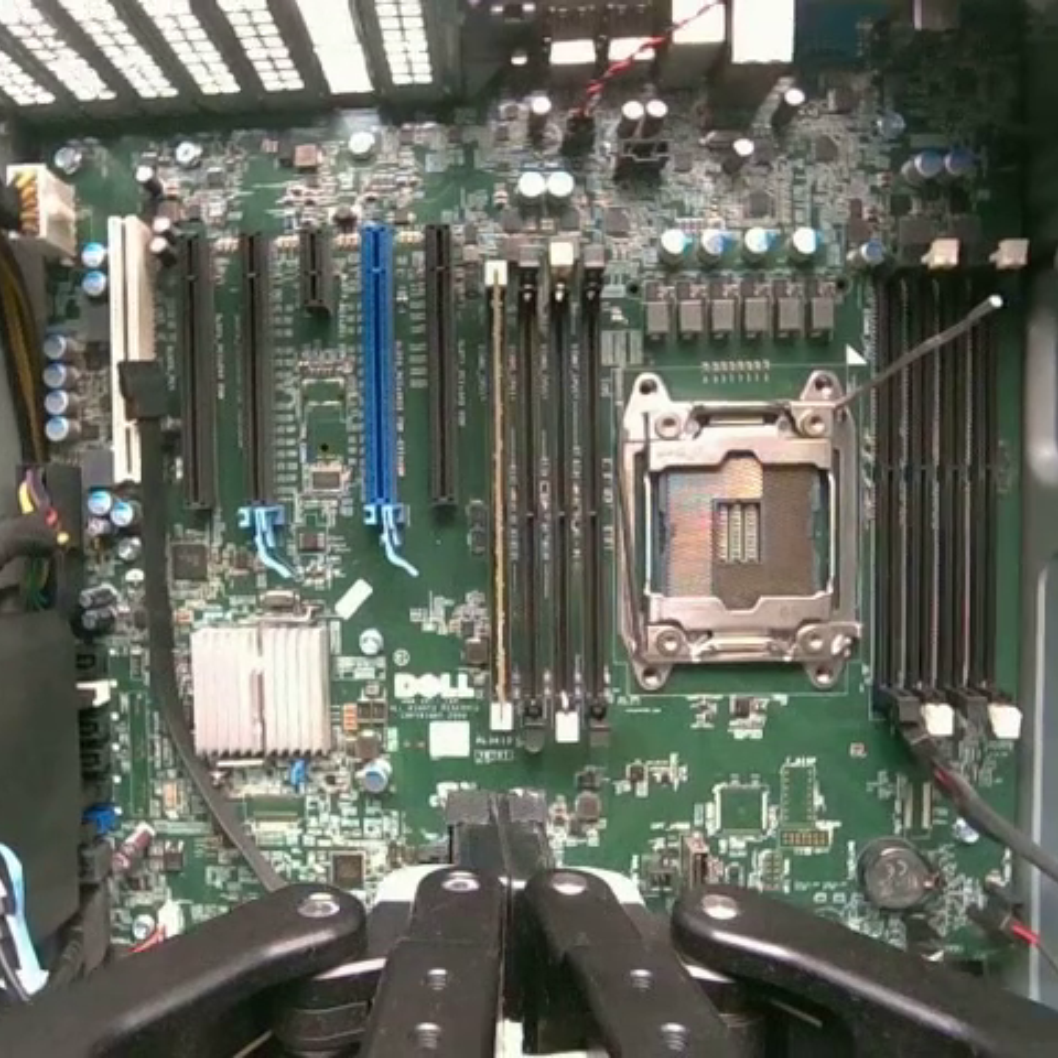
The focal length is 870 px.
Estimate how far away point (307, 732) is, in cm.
28.5
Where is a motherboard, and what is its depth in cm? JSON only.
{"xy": [565, 505], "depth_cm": 28.3}
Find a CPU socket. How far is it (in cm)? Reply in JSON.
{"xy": [741, 516], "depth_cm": 28.2}
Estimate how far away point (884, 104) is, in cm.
27.7
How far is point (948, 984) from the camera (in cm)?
8.6
